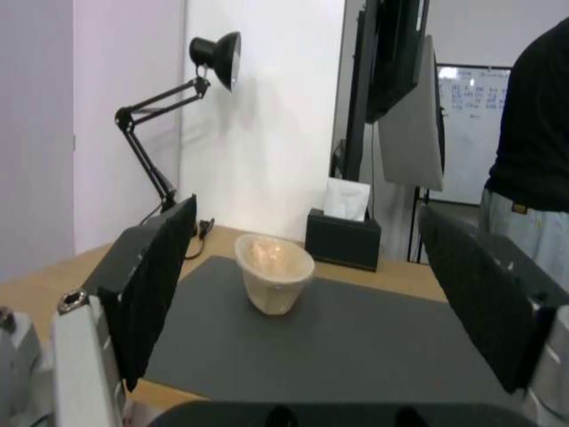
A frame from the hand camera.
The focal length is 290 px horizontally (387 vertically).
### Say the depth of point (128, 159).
about 1.012m

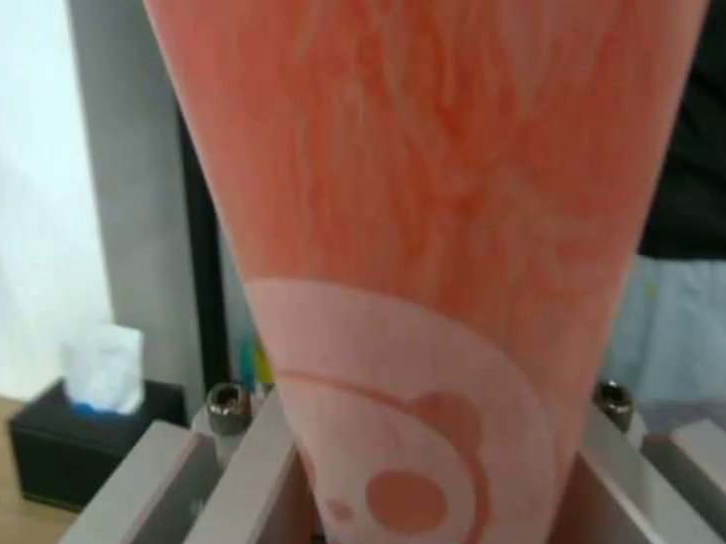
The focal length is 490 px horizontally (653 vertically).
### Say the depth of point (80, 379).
about 0.658m

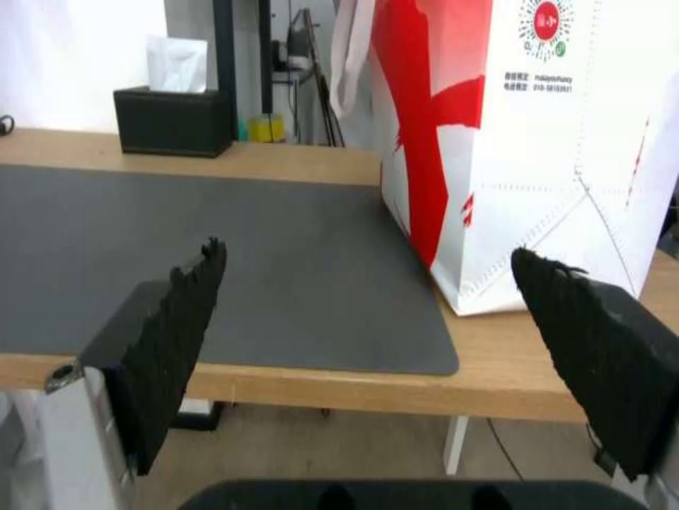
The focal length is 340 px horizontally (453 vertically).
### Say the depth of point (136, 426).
about 0.077m

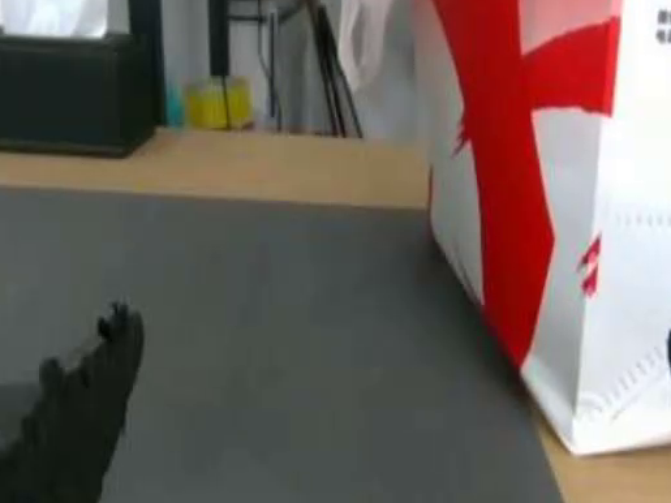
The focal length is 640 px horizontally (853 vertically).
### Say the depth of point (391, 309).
about 0.452m

